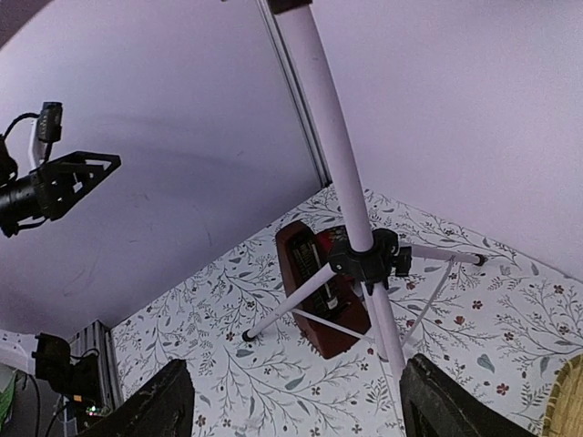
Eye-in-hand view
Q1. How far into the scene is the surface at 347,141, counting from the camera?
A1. 19.3 cm

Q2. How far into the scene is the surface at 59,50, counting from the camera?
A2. 43.5 cm

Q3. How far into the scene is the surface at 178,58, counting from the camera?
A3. 57.6 cm

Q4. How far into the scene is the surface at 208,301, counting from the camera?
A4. 60.6 cm

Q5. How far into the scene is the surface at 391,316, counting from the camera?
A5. 23.0 cm

